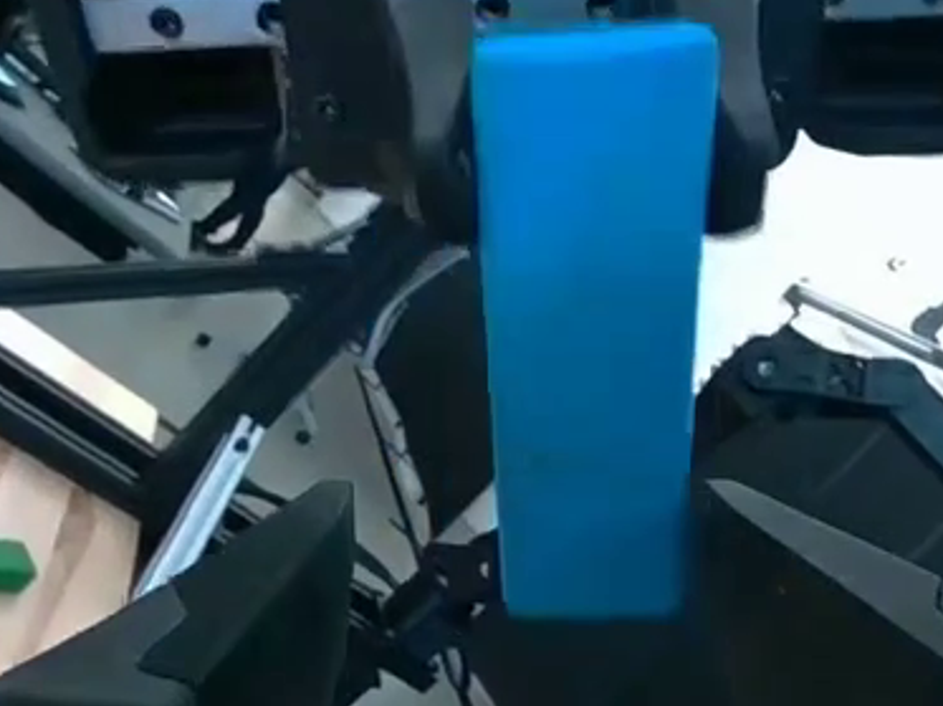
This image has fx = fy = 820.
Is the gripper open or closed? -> The gripper's fingers are at least partly open, with a gap between them.
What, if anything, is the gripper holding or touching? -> It appears to be holding a long blue rectangular block.
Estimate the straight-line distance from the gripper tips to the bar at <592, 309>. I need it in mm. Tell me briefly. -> My estimate: 32 mm.
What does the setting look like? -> It looks like an indoor workspace with black metal framing, a pale floor and a light wooden surface at the left edge.
